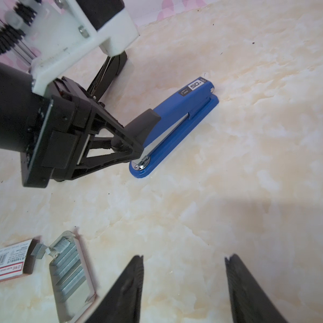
TCP lateral offset to the staples near (67, 266) (millimetres):
133 left
left or right from the fingertips to the short loose strip near (38, 250):
left
the small white box sleeve near (7, 266) left/right of gripper:
left
the short loose strip near (38, 250) range from camera (millimetres):
242
remaining stroke from the fingertips to the staples near (67, 266) (millimetres):
76
jaw tips to the small white box sleeve near (7, 266) forward along the tool axis (millimetres):
93
